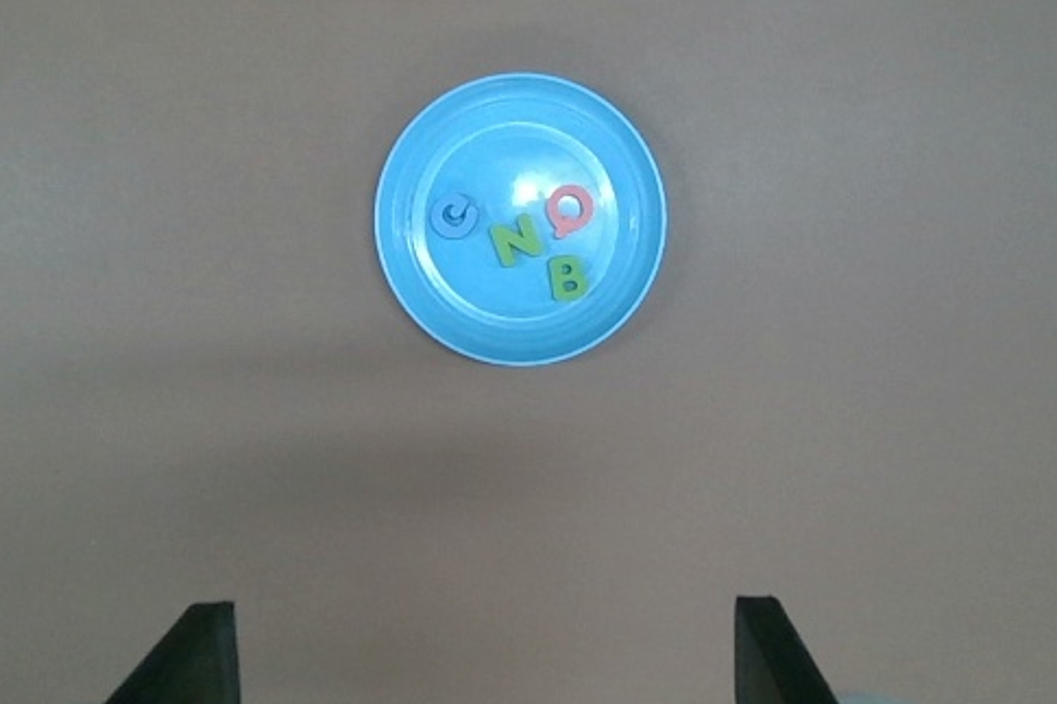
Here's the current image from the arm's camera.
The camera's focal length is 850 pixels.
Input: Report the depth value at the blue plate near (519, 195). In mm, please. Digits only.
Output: 587
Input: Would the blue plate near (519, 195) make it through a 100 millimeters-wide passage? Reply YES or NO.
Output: NO
